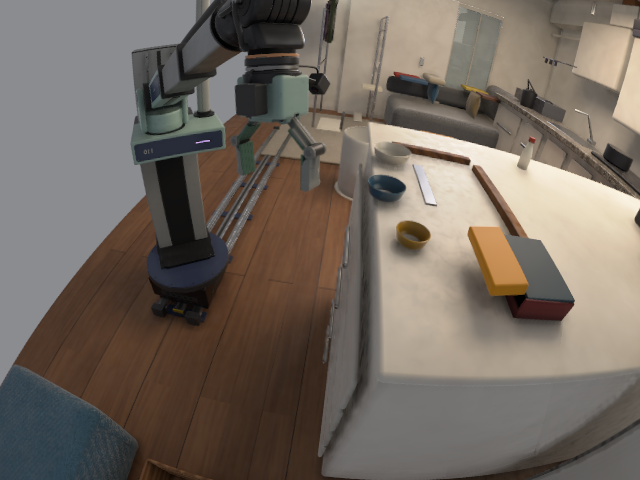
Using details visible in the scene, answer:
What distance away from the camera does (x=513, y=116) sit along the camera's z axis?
10.097 ft

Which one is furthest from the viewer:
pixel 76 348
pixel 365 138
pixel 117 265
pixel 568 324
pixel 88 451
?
pixel 365 138

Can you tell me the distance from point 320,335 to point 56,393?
3.883ft

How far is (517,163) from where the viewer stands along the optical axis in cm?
103.6

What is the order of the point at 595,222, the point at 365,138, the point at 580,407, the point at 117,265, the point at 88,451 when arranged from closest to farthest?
1. the point at 580,407
2. the point at 88,451
3. the point at 595,222
4. the point at 117,265
5. the point at 365,138

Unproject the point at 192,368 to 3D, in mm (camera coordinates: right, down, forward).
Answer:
(-578, 582, 1274)

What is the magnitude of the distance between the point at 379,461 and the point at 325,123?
3.824 metres

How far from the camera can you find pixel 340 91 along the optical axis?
4.311 metres

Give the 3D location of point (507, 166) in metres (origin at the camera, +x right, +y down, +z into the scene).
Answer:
(0.695, -0.272, 1.010)

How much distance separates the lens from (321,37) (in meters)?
3.060

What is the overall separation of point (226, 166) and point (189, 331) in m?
1.802

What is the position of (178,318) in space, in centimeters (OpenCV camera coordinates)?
(-72.4, 40.2, 147.6)

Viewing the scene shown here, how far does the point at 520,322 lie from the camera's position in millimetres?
444

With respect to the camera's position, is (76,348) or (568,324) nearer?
(568,324)

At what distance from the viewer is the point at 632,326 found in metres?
0.433

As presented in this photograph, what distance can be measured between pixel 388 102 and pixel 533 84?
2.510 metres

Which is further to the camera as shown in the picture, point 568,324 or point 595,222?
point 595,222

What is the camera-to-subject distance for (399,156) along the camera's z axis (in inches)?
35.51

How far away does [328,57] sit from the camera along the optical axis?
4.101 metres

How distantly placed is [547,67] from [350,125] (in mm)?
3440

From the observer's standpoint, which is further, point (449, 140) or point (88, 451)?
point (449, 140)

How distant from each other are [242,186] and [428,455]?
7.577ft

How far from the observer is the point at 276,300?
1.652 metres
